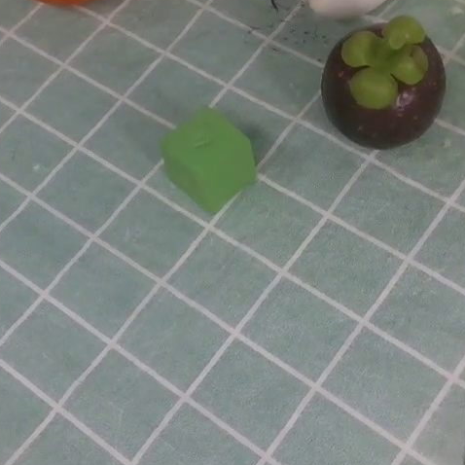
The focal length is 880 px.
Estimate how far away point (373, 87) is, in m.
0.428
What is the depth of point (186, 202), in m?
0.472
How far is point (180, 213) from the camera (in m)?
0.469
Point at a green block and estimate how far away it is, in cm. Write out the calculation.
Pixel: (207, 148)
Edges: (180, 125), (237, 193)
Size in the image = √((237 − 180)² + (193 − 125)²) = 89 px
Real size ≈ 4.6 cm
Depth = focal length × real size / size in the image = 880 × 4.6 / 89 = 45.5 cm
